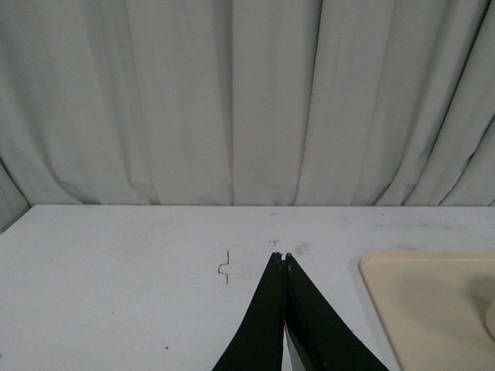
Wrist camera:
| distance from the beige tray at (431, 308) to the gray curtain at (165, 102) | 468 mm |
